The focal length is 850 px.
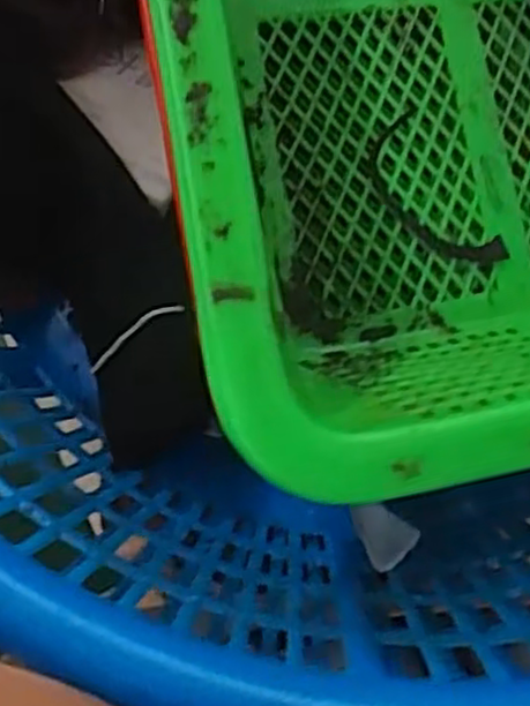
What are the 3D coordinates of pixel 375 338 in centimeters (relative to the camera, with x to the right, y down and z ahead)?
(4.6, -0.6, 35.4)

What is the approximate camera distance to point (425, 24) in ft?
1.222

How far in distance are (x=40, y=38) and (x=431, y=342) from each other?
0.212 m

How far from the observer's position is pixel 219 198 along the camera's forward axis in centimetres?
22.5

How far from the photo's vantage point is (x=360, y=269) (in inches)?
14.08

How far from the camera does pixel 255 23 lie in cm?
35.8

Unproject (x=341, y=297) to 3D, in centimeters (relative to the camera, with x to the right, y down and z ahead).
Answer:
(3.2, -2.4, 35.5)

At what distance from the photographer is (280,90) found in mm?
360

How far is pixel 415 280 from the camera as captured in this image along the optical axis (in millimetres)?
361

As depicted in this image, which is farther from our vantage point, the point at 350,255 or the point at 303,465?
the point at 350,255

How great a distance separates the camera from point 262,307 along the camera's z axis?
22.6cm

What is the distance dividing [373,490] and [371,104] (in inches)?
7.92

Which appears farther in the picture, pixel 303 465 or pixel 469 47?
pixel 469 47

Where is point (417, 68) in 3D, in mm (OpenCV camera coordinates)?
(68, -127, 370)

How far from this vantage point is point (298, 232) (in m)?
0.355

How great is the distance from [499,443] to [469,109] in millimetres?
194

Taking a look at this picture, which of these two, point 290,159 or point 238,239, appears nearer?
point 238,239

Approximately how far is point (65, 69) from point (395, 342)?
0.189 metres

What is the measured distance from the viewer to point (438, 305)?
0.361 m

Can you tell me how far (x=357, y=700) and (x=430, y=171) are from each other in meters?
0.219

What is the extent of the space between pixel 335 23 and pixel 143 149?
10.2cm
